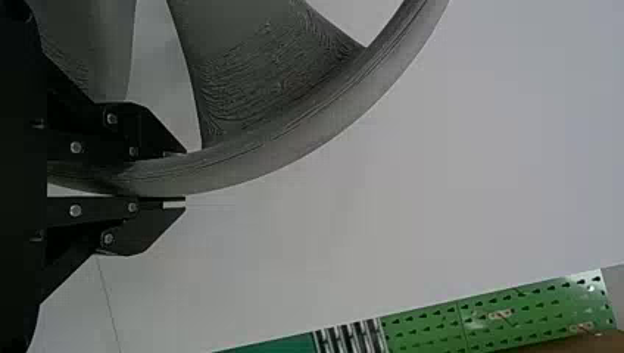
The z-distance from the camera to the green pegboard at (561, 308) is 109.2 cm.
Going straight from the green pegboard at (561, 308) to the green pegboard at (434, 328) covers 43.8 cm.
